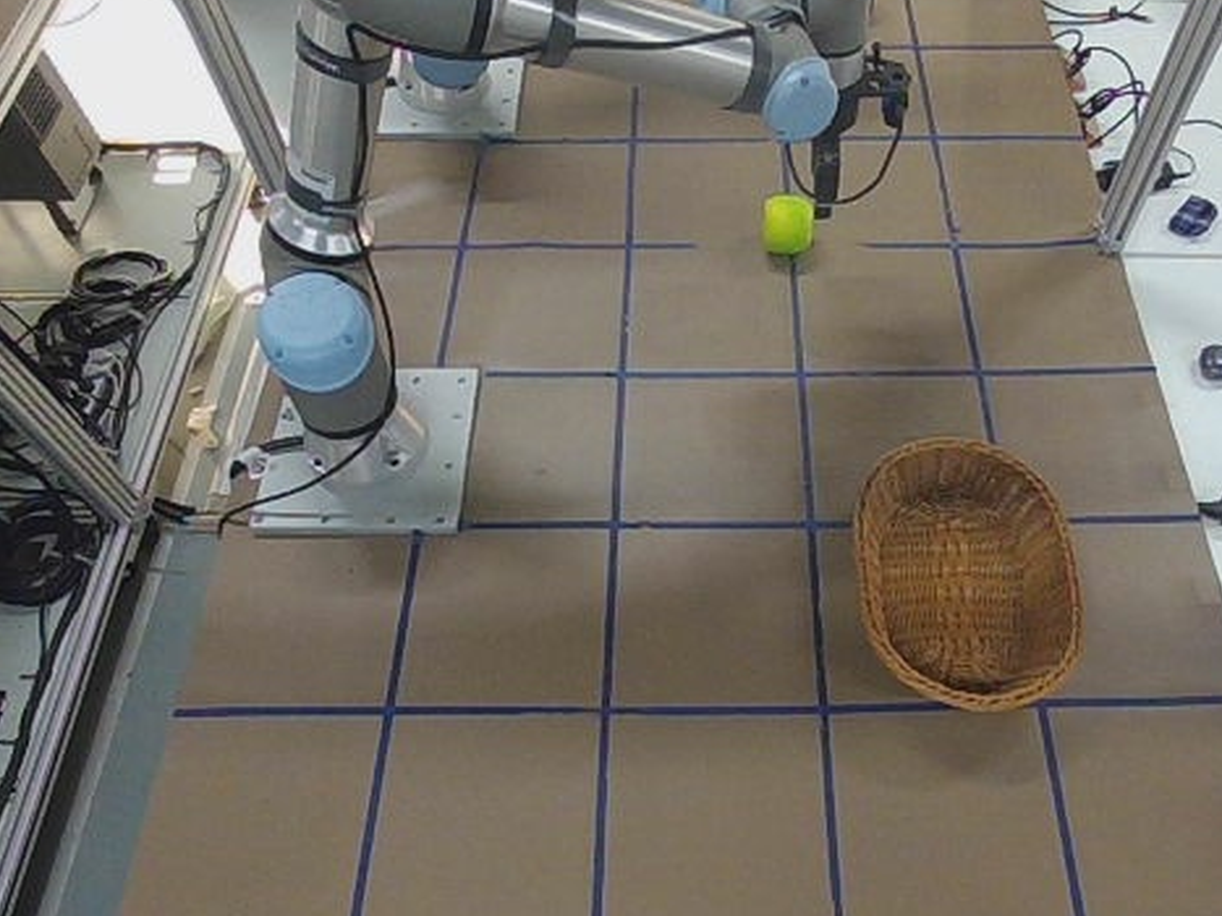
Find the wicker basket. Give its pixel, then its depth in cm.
(972, 598), 111.1 cm
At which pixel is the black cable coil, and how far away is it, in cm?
(35, 553), 197.0 cm
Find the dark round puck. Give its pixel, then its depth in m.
(1215, 362), 1.387 m
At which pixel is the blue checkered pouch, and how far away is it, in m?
(1194, 215), 1.529 m
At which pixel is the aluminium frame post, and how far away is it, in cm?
(1215, 11), 109.8 cm
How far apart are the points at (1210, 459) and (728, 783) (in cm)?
81.7
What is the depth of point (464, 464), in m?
1.221
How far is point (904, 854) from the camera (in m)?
0.983
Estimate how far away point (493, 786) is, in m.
1.024
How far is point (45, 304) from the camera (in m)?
2.233
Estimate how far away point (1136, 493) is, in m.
1.196
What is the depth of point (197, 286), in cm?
230.0
